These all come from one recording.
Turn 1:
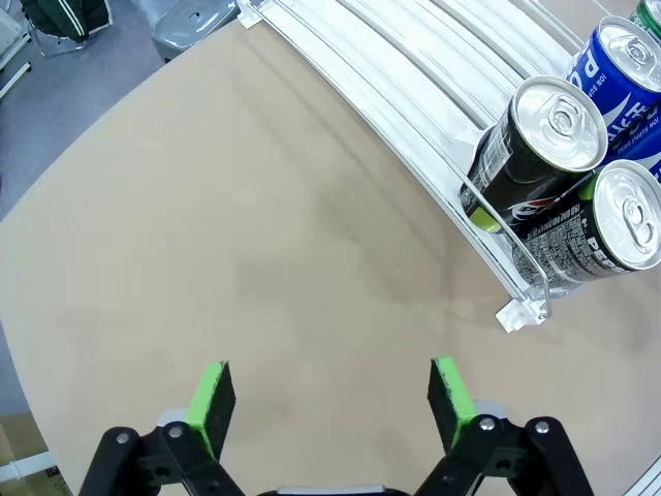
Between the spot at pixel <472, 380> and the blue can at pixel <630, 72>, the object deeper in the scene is the spot at pixel <472, 380>.
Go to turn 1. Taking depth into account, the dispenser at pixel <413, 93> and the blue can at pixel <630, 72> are 18.0 cm apart.
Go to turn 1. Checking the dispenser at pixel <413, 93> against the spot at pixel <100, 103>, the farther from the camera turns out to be the spot at pixel <100, 103>.
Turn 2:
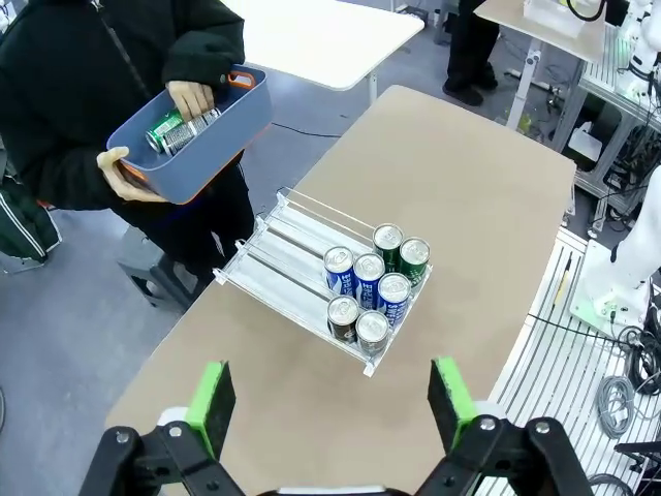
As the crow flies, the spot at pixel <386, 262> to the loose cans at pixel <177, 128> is 44.1 cm.
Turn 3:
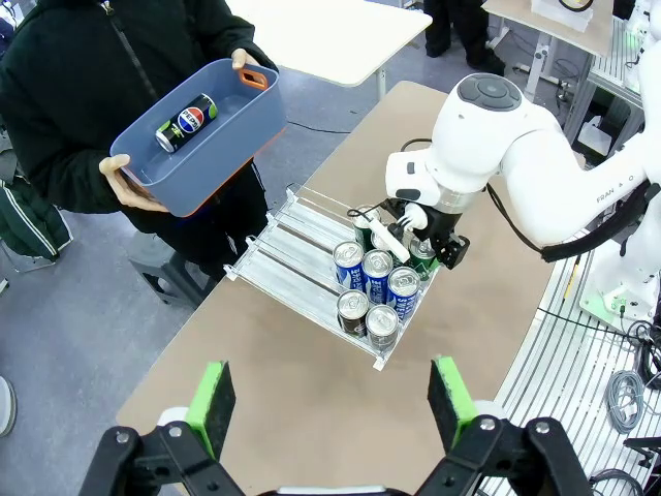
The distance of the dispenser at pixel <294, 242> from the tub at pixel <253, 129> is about 29.3 cm.
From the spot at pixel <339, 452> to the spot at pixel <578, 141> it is 194.4 cm.
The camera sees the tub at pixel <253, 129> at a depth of 57.3 cm.
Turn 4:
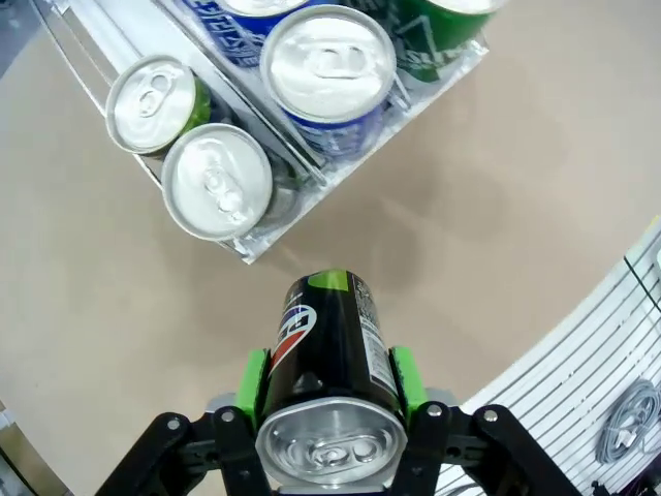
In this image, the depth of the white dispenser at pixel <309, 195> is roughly 27.6 cm.
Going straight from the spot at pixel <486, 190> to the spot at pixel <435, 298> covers 9.5 cm.
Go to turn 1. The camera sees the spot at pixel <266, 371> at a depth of 25.8 cm.
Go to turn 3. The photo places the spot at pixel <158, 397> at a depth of 66.4 cm.
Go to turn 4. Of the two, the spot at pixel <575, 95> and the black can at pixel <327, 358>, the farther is the spot at pixel <575, 95>.
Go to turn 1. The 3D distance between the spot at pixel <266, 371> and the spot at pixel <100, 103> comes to 175.7 cm.
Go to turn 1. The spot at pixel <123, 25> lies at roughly 154.3 cm from the camera.
